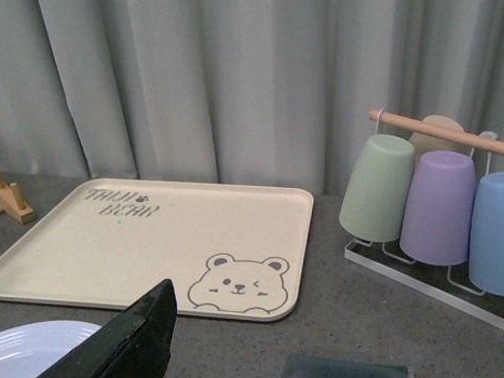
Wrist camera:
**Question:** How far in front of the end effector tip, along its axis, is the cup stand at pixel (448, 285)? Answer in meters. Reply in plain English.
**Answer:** The fingertips would come level with the cup stand at pixel (448, 285) after a forward move of 0.298 meters.

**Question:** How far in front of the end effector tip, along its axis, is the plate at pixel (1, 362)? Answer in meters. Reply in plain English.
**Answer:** The fingertips would come level with the plate at pixel (1, 362) after a forward move of 0.186 meters.

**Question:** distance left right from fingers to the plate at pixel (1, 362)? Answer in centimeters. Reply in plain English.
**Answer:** Laterally, the plate at pixel (1, 362) lies away from the gripper tips by 29.2 centimeters to the left.

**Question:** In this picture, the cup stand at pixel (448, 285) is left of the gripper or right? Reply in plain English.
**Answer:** Compared with the jaws, the cup stand at pixel (448, 285) is off to the right.

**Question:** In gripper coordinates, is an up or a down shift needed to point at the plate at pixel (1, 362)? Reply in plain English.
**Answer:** For pointing at the plate at pixel (1, 362), the required vertical shift in the tool frame is down.

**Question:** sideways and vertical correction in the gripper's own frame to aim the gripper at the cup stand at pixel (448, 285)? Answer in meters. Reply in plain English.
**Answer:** To center the cup stand at pixel (448, 285) on the tool axis, the gripper moves 0.151 meters to the right and 0.266 meters down.

